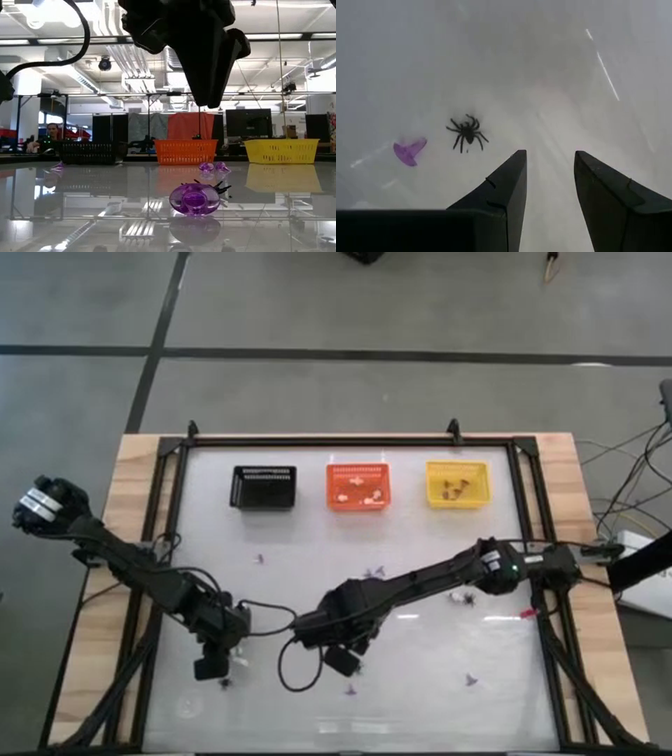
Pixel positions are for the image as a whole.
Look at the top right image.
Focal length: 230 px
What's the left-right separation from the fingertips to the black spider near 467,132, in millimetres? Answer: Left 65 millimetres.
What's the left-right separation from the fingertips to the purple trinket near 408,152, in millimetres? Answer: Left 115 millimetres.
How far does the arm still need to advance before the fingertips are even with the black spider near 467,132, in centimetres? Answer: 7.3 centimetres.
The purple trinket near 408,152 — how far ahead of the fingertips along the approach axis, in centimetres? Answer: 7.1 centimetres.
